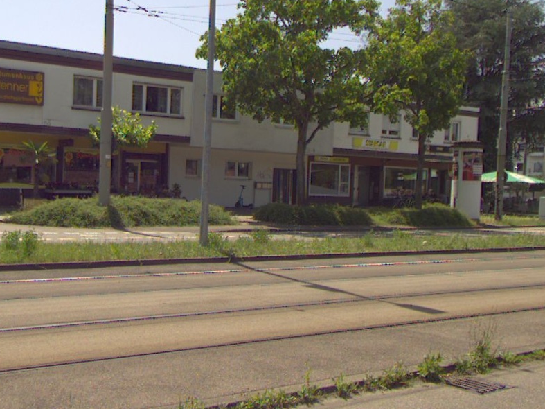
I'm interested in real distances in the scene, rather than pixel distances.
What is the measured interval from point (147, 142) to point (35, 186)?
30.7 feet

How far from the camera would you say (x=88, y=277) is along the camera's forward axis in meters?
9.51

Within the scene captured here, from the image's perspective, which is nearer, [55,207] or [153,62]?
[55,207]

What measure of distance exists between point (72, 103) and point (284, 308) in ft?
78.5

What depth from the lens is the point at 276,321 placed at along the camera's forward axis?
7.67 m

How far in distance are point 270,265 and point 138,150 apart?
2416 cm

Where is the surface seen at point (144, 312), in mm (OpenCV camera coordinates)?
(-1395, 1144, 7364)

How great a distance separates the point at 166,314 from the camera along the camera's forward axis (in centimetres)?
749

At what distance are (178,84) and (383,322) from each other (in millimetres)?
27458

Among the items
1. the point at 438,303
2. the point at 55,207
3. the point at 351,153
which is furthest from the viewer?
the point at 351,153

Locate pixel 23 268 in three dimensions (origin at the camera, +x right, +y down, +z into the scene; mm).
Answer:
(-3796, 953, 9967)

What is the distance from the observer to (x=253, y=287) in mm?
9809

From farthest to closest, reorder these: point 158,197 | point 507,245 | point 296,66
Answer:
point 296,66
point 158,197
point 507,245

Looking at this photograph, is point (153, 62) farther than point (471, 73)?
No

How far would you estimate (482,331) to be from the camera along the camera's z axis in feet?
24.8

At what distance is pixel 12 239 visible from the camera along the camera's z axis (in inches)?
441

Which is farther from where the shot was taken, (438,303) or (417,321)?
(438,303)

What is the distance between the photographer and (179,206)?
24894 mm

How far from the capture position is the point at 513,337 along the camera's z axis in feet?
25.2

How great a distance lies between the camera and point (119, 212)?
23022 millimetres

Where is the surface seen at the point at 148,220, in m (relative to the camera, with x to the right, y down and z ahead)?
(-4.26, 0.51, 23.18)

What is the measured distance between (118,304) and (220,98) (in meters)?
25.4

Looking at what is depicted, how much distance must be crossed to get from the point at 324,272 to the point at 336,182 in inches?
1337
